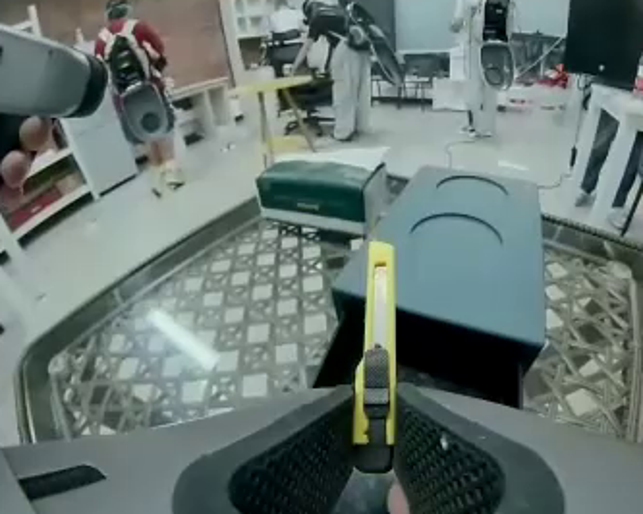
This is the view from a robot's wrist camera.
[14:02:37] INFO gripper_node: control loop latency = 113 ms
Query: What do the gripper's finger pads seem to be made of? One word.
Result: Rubber
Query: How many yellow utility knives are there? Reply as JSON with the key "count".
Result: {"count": 1}
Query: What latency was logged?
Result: 113 ms
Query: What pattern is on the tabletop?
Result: It has a lattice of crossing lines with light diamond-shaped patches.
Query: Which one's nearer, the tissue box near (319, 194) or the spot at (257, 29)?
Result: the tissue box near (319, 194)
